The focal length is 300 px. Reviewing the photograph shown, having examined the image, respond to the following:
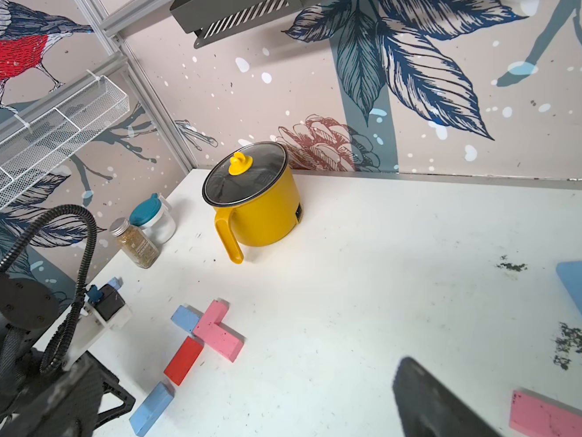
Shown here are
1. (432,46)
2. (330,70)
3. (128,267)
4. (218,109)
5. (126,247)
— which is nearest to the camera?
(432,46)

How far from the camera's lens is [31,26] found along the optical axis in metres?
0.558

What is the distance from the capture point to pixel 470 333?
38.1 centimetres

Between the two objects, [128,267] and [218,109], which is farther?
[218,109]

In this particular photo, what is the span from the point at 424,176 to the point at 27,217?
0.854m

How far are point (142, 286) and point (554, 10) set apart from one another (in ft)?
2.487

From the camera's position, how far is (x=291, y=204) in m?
0.553

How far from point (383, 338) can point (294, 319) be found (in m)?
0.122

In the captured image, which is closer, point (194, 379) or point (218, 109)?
point (194, 379)

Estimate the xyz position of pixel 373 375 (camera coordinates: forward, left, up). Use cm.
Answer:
(37.8, -9.3, -17.1)

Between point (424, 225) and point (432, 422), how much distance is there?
446 mm

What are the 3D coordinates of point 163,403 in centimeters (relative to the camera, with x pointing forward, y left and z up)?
(41.4, 18.5, -24.7)

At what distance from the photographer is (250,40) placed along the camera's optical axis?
1.866 feet

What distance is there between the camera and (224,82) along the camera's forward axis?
26.29 inches

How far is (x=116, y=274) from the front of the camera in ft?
2.180

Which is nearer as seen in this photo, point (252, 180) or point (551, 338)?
point (551, 338)

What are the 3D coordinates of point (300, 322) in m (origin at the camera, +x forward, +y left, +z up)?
(0.448, -0.010, -0.141)

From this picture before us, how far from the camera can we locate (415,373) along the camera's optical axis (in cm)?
9.4

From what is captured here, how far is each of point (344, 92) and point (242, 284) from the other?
0.378 metres

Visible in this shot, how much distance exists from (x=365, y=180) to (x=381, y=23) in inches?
9.92

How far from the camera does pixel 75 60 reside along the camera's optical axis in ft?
2.092

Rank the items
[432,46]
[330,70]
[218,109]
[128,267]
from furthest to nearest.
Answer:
[218,109] > [128,267] > [330,70] > [432,46]

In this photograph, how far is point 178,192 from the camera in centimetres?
82.8
